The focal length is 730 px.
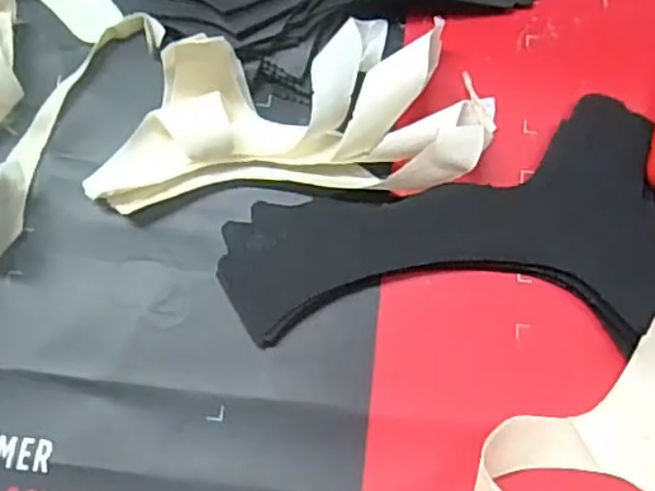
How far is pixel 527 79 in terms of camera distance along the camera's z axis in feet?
1.126

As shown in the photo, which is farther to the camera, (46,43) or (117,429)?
(46,43)

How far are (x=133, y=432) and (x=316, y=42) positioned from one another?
18.6 cm

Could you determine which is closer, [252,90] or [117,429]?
[117,429]

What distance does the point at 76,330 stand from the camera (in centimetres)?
31.5

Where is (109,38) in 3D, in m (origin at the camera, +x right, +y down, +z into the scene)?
(-0.102, -0.097, 0.343)

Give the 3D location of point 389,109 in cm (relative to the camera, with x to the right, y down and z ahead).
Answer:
(2.7, -5.8, 31.2)

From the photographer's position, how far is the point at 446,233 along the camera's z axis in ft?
1.032

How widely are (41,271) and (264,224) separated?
99 millimetres

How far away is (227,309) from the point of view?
0.311 meters

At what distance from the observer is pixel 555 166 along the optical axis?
326 millimetres

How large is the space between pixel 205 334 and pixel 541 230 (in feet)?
0.493

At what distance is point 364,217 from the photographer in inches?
12.33

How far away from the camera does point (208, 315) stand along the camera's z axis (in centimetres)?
31.2

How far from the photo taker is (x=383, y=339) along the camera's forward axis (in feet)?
1.020

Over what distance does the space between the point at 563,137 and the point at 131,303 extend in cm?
20.5

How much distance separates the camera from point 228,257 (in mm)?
316

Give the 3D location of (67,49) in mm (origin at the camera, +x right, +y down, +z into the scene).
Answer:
(-123, -93, 349)

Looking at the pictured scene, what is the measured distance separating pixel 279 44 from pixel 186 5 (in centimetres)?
4.8

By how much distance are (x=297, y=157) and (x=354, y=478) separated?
13.6cm
